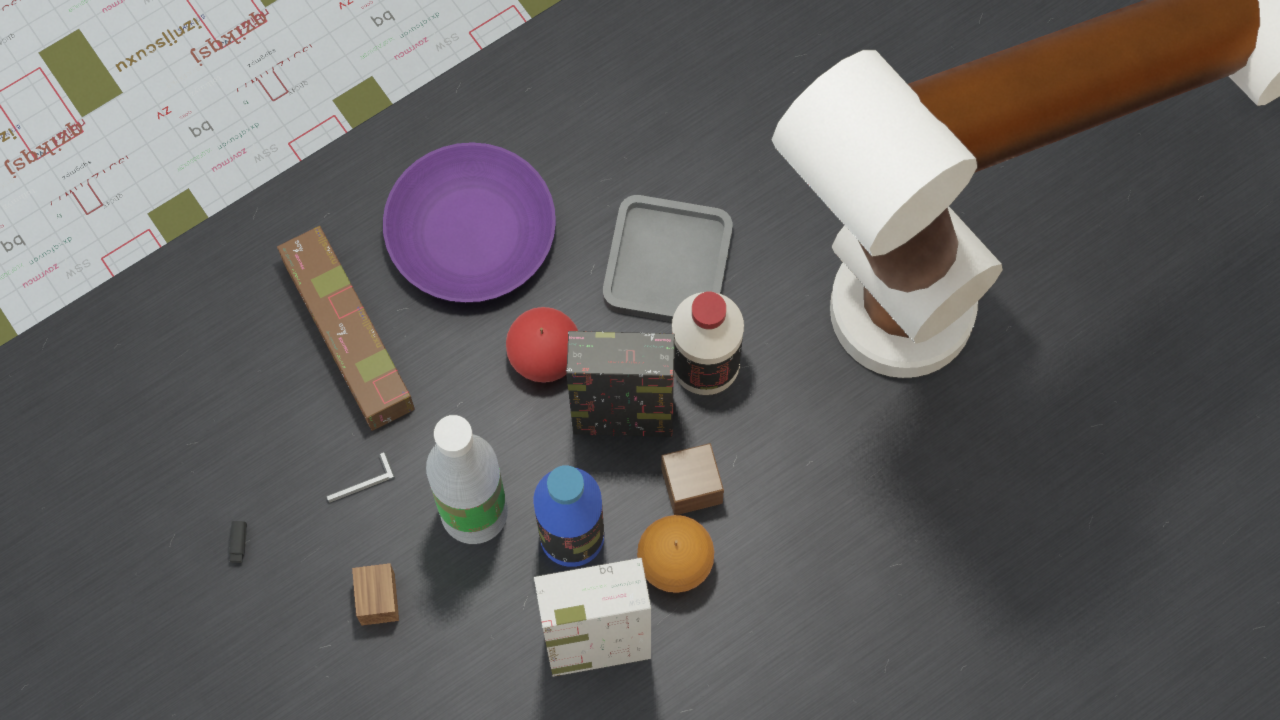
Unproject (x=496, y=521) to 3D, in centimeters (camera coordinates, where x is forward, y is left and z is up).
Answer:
(200.1, 12.5, -14.1)

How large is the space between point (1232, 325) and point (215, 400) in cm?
93.2

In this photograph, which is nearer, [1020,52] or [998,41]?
[1020,52]

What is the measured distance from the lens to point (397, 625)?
6.589 feet

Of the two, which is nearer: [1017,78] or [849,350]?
[1017,78]

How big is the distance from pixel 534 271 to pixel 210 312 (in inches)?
11.90

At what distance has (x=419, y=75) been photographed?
2.877 metres

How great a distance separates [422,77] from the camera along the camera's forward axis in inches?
113.22

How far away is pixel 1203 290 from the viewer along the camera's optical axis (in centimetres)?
210.9

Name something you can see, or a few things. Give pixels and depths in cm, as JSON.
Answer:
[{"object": "tray", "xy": [664, 255], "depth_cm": 212.0}, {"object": "bowl", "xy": [469, 222], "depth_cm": 213.1}]

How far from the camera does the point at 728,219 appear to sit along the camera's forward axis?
6.948ft

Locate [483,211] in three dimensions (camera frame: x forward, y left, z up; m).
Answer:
(2.135, 0.146, 0.139)

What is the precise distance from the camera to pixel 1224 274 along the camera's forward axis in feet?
6.936

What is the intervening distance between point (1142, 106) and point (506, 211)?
2.115ft

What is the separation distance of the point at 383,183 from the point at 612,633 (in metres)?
0.524

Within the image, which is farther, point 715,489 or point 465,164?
point 465,164

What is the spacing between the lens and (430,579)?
2022mm

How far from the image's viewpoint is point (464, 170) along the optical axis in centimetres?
214.1
